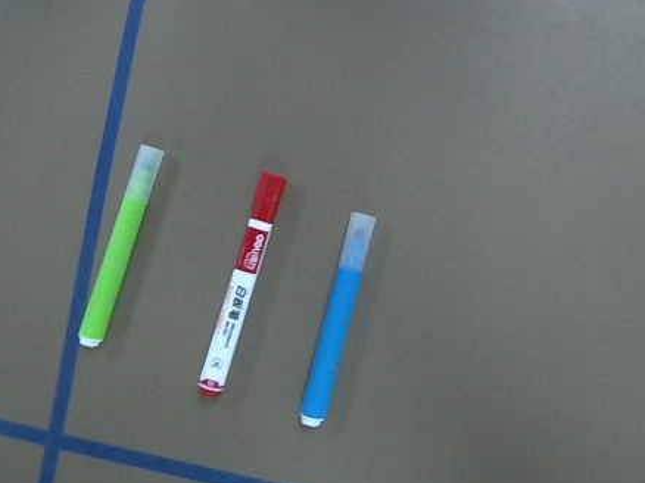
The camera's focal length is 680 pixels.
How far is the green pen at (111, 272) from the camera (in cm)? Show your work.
Actual size: about 13.2 cm
Edges: (88, 346), (152, 147)
Size in pixels = sqrt((152 - 88)^2 + (346 - 147)^2) = 209 px
Depth = focal length * actual size / size in pixels = 680 * 13.2 / 209 = 42.9 cm
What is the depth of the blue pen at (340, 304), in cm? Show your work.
Actual size: about 13.2 cm
Edges: (310, 425), (363, 214)
Size in pixels = sqrt((363 - 310)^2 + (425 - 214)^2) = 218 px
Depth = focal length * actual size / size in pixels = 680 * 13.2 / 218 = 41.2 cm
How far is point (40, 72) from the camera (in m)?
0.456
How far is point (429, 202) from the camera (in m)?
0.420
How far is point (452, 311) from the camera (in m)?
0.413
